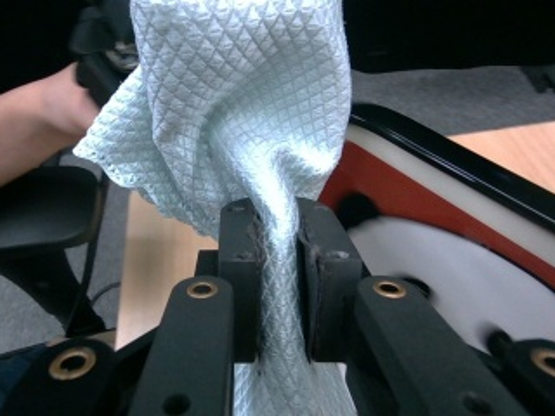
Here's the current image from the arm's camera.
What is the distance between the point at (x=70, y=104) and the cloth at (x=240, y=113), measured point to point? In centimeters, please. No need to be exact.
20 centimeters.
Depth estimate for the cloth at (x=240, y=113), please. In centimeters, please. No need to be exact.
9 centimeters.
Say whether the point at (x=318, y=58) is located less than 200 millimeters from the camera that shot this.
Yes.
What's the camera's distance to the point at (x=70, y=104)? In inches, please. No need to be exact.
9 inches.
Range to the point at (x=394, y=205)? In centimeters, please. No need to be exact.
12 centimeters.
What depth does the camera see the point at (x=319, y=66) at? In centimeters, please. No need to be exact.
9 centimeters.
